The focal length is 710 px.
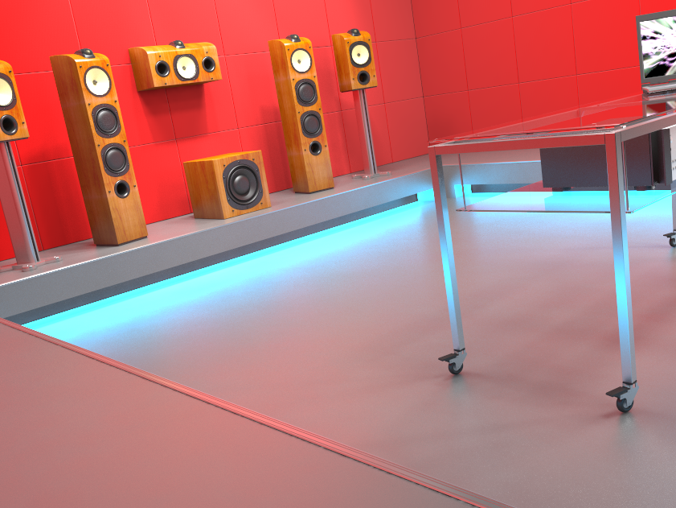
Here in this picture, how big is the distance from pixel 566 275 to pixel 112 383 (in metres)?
1.90

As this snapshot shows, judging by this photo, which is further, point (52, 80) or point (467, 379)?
point (52, 80)

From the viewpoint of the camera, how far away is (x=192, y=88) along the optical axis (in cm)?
481

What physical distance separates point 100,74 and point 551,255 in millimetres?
2515

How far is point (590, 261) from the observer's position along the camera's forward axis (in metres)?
3.07

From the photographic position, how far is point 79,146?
3.90 meters

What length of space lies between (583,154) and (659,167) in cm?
21

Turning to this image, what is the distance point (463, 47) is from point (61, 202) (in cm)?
342

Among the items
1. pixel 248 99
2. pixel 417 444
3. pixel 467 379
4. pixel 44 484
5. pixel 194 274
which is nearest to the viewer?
pixel 44 484

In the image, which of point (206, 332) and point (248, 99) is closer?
point (206, 332)

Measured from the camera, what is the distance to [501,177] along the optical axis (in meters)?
4.97

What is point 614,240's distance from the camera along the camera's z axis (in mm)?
1634

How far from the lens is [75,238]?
4337 mm

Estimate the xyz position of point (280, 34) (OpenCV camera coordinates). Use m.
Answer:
(-0.42, -1.61, 5.27)

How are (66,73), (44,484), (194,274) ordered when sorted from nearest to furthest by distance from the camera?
(44,484) → (66,73) → (194,274)

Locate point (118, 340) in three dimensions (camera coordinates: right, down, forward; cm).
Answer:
(-93, 36, 304)

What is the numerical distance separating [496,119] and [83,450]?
4991 millimetres

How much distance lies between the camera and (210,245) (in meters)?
4.05

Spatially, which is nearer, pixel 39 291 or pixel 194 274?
pixel 39 291

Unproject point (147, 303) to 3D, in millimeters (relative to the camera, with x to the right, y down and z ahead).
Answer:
(-954, 250, 3594)

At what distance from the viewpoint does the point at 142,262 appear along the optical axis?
378 centimetres

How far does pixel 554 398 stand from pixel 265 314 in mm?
1506

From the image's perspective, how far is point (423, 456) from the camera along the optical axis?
1.67 metres
